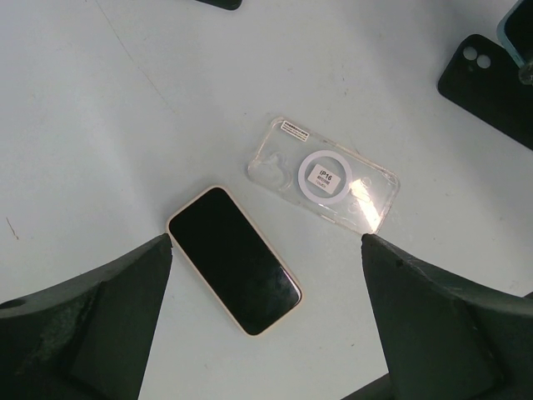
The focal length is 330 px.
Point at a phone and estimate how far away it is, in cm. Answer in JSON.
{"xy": [254, 285], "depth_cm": 32.6}
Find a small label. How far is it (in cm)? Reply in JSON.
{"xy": [321, 177], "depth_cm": 33.7}
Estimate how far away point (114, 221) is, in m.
0.335
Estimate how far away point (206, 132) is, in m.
0.343
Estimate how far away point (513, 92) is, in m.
0.351
